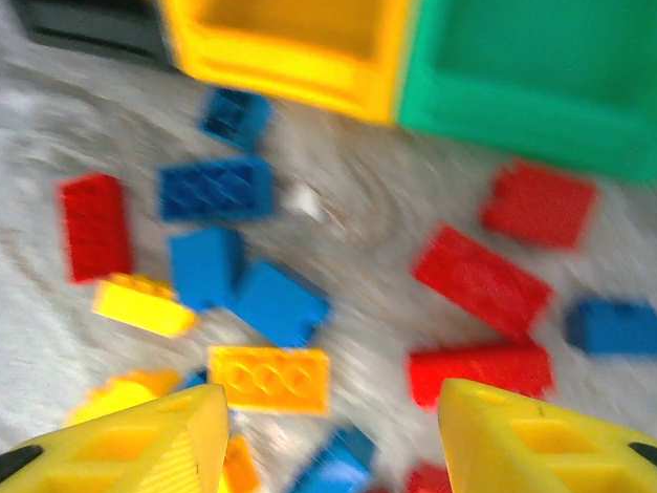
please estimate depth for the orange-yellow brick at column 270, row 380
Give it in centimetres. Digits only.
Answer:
21.6
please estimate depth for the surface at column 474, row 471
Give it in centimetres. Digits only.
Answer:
7.3
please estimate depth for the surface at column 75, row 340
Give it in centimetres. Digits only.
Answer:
26.9
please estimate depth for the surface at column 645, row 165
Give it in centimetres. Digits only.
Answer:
17.1
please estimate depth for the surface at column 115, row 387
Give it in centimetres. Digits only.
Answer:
22.4
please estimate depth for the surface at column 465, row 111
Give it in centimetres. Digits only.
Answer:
18.6
